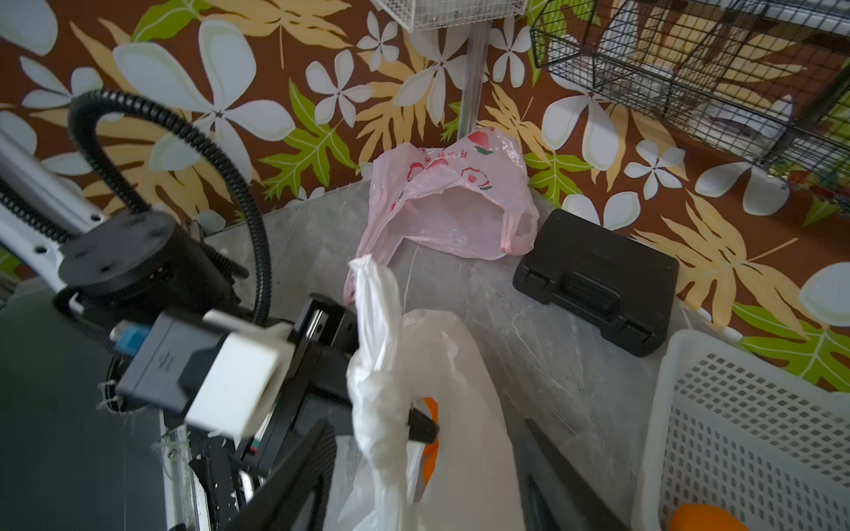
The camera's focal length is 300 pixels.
To line up with the orange located at (704, 515), the gripper must shift right.
Along the tool axis, the orange located at (704, 515) sits beyond the tool tip by 0.11 m.
